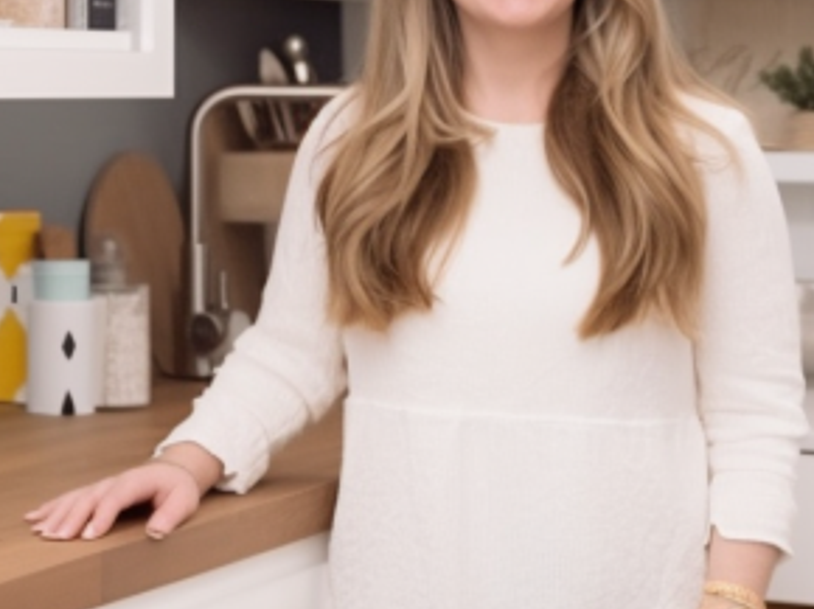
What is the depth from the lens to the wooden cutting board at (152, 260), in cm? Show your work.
Edges: (158, 161), (158, 372)
Physical size across the view ≈ 30.4 cm
Apparent size = 372 - 161 = 211 px
Focal length ≈ 2450 px
Depth = focal length * physical size / apparent size = 2450 * 30.4 / 211 = 353.0 cm
